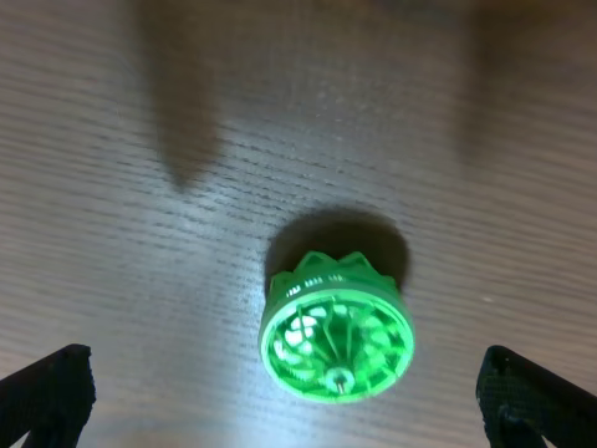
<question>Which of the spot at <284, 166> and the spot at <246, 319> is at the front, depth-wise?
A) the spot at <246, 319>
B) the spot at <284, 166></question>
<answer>B</answer>
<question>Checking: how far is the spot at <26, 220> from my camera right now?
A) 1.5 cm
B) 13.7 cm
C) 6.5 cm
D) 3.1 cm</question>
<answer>B</answer>
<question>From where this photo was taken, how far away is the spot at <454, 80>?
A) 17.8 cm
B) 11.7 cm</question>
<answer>B</answer>
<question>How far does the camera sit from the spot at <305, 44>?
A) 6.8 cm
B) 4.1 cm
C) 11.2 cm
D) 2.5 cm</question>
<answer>C</answer>
